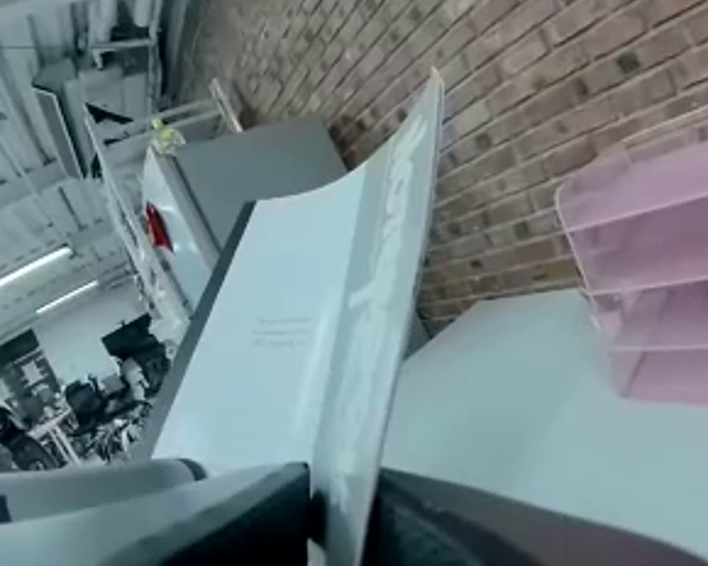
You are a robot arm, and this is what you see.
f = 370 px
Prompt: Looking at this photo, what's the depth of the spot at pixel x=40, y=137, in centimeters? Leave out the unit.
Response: 208.5

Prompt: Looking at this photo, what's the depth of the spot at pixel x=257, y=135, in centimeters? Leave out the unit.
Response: 96.5

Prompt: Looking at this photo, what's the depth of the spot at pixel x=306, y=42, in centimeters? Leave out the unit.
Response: 105.9

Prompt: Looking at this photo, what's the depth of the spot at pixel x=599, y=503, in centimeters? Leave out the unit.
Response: 31.6

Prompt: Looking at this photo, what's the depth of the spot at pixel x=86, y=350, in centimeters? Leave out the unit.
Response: 431.2

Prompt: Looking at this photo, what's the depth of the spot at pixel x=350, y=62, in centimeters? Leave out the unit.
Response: 97.8

